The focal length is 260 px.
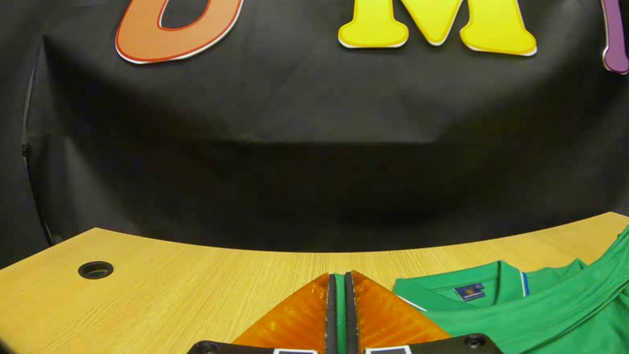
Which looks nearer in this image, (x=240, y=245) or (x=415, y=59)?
(x=415, y=59)

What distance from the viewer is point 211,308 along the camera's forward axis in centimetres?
20.9

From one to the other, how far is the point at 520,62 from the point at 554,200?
0.931ft

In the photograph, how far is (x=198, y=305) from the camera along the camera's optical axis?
8.31 inches

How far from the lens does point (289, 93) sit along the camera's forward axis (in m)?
0.331

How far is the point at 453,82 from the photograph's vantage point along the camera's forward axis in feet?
0.987

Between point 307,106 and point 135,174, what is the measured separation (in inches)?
12.79

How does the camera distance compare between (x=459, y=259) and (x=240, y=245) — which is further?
(x=240, y=245)

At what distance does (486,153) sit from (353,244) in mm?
250

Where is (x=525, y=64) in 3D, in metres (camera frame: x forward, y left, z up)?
(0.264, -0.329, 0.195)

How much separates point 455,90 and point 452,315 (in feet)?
1.038

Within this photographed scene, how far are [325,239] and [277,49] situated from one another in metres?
0.321

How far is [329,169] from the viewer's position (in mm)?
343

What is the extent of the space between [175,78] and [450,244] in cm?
52.1

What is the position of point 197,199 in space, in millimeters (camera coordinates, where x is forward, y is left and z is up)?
(372, 183, -43)

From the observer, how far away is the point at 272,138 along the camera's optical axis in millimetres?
342

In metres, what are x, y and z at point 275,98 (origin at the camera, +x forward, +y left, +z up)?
(0.333, 0.055, 0.121)

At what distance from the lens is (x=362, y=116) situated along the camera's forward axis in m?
0.328

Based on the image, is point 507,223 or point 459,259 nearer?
point 459,259

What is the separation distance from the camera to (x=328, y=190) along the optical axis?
0.350 metres

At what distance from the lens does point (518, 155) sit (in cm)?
30.4
